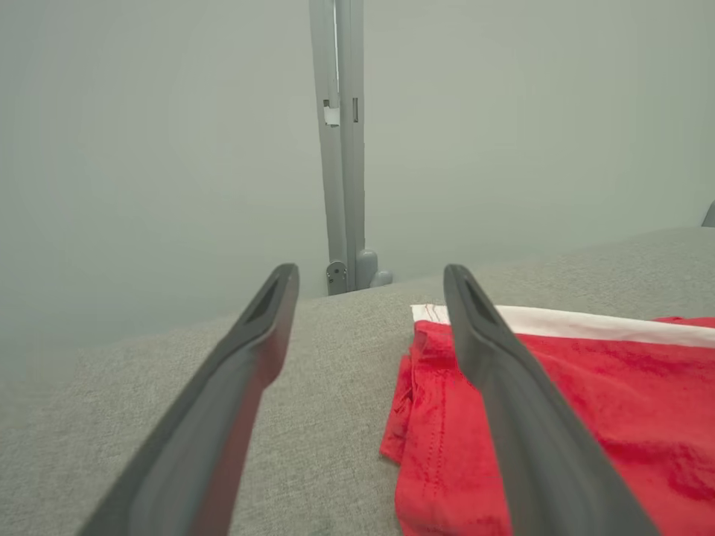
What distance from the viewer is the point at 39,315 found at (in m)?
0.54

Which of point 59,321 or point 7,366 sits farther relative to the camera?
point 59,321

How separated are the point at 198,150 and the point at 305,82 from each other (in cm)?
17.4

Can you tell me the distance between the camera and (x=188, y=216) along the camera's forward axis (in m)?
0.53

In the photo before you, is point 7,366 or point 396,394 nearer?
point 396,394

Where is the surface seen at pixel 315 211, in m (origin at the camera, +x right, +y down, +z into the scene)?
(-0.067, -0.093, 0.589)

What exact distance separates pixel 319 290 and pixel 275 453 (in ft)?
1.54

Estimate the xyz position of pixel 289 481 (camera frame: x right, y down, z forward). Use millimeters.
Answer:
(-34, 108, 186)

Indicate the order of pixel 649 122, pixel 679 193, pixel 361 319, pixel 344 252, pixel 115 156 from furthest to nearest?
pixel 679 193 > pixel 649 122 > pixel 344 252 > pixel 115 156 > pixel 361 319

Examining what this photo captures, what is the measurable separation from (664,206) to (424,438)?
3.251ft

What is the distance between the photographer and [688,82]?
2.246 ft

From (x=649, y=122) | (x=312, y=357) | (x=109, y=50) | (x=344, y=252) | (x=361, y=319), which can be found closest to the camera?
(x=312, y=357)

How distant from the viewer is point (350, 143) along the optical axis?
1.843ft

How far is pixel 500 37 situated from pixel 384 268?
0.43 metres

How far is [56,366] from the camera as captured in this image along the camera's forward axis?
0.27 m

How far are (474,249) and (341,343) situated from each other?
0.53 m

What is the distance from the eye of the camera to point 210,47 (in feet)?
1.44

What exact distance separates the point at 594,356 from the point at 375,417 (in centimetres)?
13.7

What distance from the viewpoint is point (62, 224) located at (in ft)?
1.60

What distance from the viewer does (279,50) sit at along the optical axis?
46.4 centimetres

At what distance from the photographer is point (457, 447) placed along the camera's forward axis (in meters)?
0.18

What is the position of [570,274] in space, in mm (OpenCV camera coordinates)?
(214, 6, 361)

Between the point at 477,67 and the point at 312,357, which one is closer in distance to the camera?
the point at 312,357
